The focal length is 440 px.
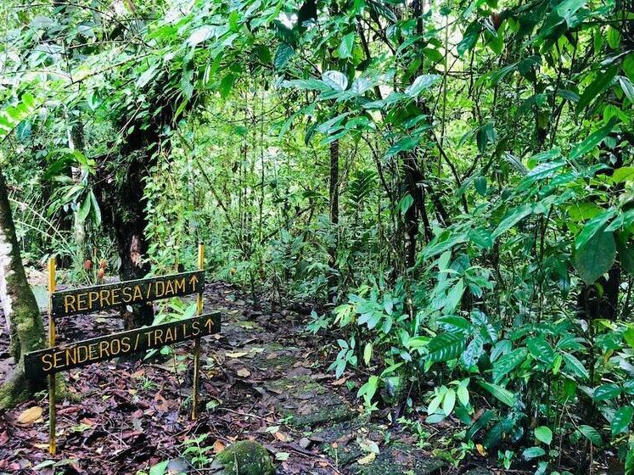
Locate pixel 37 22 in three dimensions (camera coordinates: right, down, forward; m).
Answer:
(-1.87, -1.44, 2.94)

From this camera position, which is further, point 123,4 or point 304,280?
point 304,280

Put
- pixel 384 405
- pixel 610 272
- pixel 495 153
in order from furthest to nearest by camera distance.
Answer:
pixel 384 405
pixel 610 272
pixel 495 153

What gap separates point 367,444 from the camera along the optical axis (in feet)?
9.96

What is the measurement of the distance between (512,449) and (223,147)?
4.09 meters

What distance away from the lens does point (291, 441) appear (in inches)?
121

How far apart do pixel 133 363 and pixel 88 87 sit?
2162 millimetres

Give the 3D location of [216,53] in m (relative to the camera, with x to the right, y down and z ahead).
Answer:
(-0.50, -0.92, 2.18)

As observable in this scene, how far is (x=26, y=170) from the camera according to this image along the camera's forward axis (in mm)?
5735

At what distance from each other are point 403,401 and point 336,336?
4.36ft

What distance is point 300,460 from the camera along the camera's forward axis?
2883 millimetres

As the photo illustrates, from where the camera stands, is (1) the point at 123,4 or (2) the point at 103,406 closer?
(2) the point at 103,406

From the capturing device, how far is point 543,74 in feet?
10.6

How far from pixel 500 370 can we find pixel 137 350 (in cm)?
218

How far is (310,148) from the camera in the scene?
5109mm

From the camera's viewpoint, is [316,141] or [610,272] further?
[316,141]

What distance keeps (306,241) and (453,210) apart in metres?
1.99

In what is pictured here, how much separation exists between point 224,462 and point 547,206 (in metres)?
2.23

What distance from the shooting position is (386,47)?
4.35 metres

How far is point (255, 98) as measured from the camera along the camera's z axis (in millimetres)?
5517

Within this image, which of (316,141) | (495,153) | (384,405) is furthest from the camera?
(316,141)

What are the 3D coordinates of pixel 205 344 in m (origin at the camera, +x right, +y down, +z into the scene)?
(-1.08, 1.04, 4.27)

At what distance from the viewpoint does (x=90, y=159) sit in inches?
140
